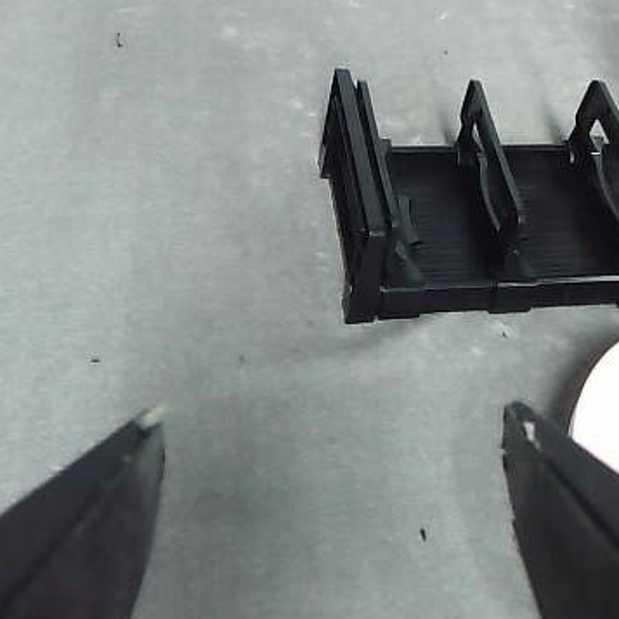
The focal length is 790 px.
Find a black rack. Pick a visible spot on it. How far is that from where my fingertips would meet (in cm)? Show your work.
Where the fingertips would meet: pixel (341, 431), depth ≈ 12.3 cm
Black rack: pixel (479, 222), depth ≈ 46.7 cm
Forward = object depth − fingertip depth = 46.7 − 12.3 = 34.4 cm
Right of the fingertips ≈ 8.4 cm
Down from the fingertips ≈ -4.1 cm
Straight-line distance = √(forward² + right² + down²) = √(34.4² + 8.4² + (-4.1)²) = 35.6 cm
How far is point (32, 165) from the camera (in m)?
0.465
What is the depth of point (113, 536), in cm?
10.0
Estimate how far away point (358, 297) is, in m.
0.412
